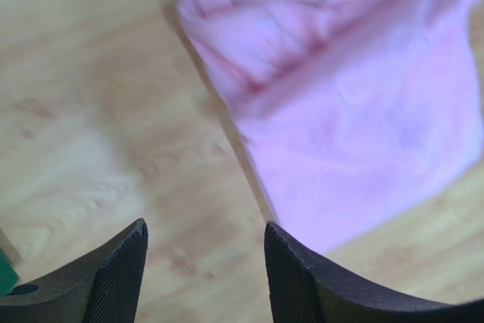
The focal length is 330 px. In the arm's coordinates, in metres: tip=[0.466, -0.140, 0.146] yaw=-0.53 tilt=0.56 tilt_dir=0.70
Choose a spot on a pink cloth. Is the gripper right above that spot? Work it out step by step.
Pink cloth: pixel (343, 72)
Where the gripper would land: (172, 154)
Offset right in the picture ≈ 0.122 m
Offset up in the picture ≈ 0.065 m
Picture right, in the arm's axes = (cos(yaw), sin(yaw)) = (cos(-0.53), sin(-0.53)) = (0.863, -0.506)
Picture up, in the arm's axes = (-sin(yaw), cos(yaw)) = (0.506, 0.863)
Move = offset right · picture right + offset up · picture up = 0.122 · (0.863, -0.506) + 0.065 · (0.506, 0.863) = (0.138, -0.006) m
Target = tip + move = (0.466, -0.140) + (0.138, -0.006) = (0.604, -0.146) m
Length of the move = √(0.138² + (-0.006)²) = 0.138 m
Lined up (within 0.02 m)? 0.138 ≥ 0.02, so no
